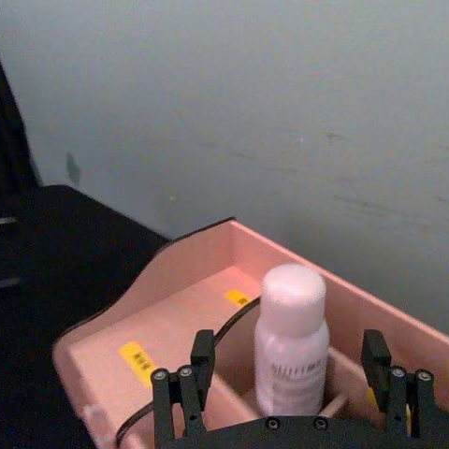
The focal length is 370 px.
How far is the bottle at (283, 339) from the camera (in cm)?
21.0
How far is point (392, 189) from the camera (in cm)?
32.7
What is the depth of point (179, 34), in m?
0.420
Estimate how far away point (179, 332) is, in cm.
31.3
